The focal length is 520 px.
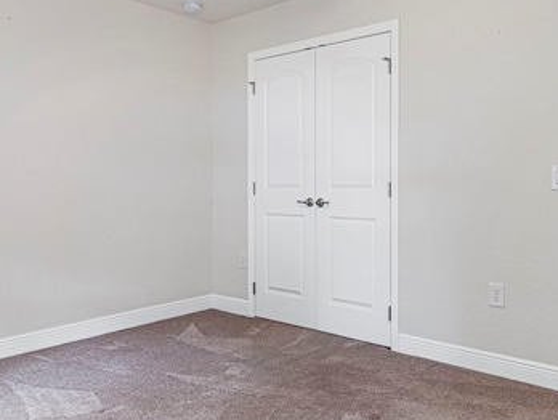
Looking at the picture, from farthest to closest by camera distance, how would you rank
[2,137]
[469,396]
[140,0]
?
[140,0] > [2,137] > [469,396]

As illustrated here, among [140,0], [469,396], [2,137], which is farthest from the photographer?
[140,0]

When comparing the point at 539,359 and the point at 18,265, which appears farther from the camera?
the point at 18,265

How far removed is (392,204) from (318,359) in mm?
1070

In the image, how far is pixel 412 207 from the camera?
3.25 metres

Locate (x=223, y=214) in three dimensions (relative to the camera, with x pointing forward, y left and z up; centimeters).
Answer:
(444, 46, -3)

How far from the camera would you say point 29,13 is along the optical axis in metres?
3.30

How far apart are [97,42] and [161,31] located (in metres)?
0.57

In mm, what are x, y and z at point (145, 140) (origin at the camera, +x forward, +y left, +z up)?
(3998, 1018, 538)

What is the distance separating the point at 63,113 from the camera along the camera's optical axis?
3500 millimetres

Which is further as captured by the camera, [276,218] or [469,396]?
[276,218]

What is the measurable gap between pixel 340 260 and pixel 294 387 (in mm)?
1098

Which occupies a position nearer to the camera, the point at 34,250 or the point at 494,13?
the point at 494,13

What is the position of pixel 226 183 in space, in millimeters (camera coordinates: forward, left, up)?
(4409, 434, 229)

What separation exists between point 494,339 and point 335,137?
163cm

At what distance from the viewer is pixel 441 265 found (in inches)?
124

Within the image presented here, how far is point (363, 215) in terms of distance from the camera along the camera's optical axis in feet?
11.5

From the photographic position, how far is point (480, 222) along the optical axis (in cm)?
297

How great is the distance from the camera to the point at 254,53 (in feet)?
13.5

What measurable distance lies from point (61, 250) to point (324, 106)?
2039 millimetres

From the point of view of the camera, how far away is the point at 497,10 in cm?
284

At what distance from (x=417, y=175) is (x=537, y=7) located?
1.14 metres

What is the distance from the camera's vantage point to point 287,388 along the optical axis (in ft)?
9.15
